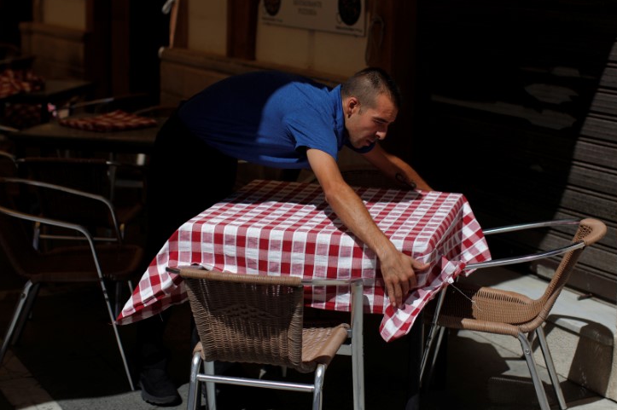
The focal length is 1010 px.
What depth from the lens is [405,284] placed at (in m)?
3.67

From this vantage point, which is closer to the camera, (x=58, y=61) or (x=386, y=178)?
(x=386, y=178)

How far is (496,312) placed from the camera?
179 inches

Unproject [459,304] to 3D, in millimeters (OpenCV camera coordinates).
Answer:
(677, 448, 4527)

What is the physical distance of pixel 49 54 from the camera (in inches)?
512

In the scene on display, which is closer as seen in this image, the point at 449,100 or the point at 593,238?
the point at 593,238

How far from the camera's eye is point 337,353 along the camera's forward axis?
3.91m

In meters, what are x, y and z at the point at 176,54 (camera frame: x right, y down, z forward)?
(-1.27, -1.44, 9.70)

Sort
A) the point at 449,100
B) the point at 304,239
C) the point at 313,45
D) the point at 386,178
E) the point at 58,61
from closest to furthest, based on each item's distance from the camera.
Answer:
the point at 304,239, the point at 386,178, the point at 449,100, the point at 313,45, the point at 58,61

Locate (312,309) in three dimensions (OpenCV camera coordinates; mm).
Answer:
(18, 452, 4354)

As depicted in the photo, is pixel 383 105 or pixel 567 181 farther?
pixel 567 181

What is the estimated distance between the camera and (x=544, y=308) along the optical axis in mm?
4276

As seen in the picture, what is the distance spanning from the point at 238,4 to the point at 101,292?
3384 millimetres

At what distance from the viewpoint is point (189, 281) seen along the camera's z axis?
3521 millimetres

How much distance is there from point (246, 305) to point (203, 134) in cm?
116

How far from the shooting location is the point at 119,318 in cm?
402

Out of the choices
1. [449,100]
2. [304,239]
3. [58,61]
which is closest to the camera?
[304,239]

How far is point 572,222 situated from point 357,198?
1.39 metres

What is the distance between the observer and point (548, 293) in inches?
168

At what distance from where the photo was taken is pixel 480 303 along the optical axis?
182 inches

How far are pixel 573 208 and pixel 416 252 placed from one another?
2253mm

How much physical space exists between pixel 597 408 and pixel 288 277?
6.83ft

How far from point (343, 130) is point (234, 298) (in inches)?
38.3
